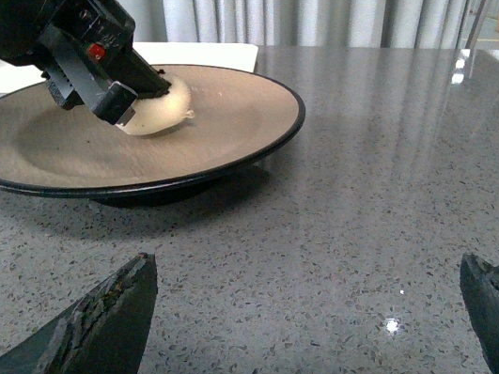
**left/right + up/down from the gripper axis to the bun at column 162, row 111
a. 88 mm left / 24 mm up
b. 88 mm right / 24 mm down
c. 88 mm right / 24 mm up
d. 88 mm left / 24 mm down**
d. 88 mm left / 24 mm down

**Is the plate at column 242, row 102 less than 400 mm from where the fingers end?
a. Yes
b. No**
a. Yes

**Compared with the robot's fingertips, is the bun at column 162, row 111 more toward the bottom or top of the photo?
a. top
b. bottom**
a. top

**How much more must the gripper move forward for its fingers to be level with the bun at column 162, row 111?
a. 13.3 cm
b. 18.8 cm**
b. 18.8 cm

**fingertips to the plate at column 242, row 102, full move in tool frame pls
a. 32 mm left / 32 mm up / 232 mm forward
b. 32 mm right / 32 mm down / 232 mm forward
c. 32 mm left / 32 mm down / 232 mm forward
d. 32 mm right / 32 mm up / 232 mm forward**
c. 32 mm left / 32 mm down / 232 mm forward

